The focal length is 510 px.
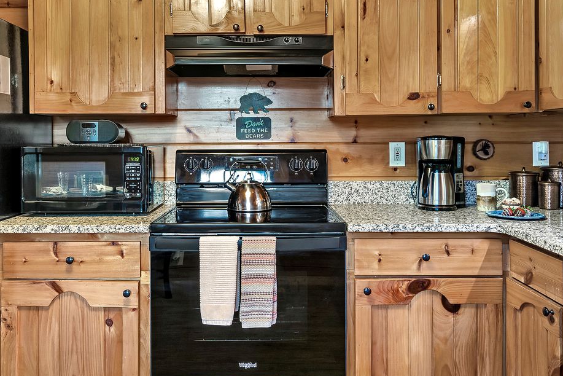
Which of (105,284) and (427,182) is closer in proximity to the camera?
(105,284)

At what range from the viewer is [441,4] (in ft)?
7.17

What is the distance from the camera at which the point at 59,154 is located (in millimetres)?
2039

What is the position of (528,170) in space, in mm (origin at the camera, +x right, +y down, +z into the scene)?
(1186, -89, 2573)

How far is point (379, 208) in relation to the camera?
2346mm

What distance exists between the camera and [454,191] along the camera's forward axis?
7.57 ft

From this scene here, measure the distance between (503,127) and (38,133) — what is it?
223 cm

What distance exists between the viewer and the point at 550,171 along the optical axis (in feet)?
7.93

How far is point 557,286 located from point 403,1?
1261mm

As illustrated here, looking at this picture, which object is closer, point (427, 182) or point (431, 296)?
point (431, 296)

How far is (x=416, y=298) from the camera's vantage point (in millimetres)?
1948

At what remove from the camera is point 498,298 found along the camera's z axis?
1.96m

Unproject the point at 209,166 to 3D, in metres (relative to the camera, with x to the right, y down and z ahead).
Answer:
(-0.34, -0.10, 2.35)

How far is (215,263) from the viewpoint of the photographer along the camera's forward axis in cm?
181

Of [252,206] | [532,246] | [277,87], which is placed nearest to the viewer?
[532,246]

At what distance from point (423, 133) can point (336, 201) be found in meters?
0.54

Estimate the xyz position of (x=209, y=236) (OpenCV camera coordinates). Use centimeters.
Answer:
(-26, 18, 183)

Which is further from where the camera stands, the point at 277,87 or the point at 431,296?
the point at 277,87

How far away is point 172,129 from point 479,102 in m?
1.38

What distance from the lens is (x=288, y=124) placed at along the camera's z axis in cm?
248

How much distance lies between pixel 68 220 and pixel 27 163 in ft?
1.06

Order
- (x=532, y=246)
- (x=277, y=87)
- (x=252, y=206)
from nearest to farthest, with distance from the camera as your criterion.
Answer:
(x=532, y=246) < (x=252, y=206) < (x=277, y=87)

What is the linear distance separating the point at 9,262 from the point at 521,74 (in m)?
2.19
